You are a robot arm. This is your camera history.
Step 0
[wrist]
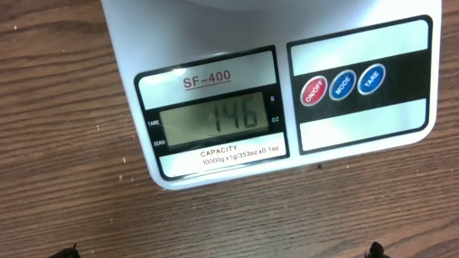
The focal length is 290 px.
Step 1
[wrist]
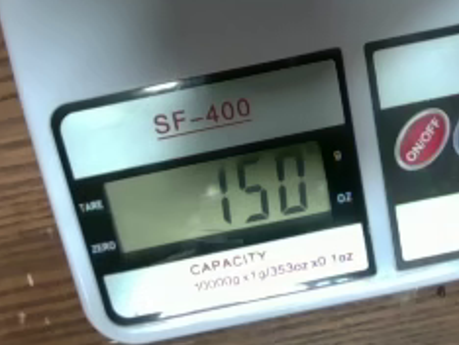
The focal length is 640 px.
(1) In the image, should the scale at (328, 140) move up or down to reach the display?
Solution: down
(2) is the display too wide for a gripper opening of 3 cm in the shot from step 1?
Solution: no
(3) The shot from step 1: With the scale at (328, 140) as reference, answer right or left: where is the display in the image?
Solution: left
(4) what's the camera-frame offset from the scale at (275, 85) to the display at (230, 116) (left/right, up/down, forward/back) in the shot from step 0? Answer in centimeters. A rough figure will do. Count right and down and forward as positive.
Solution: (-2, 1, 0)
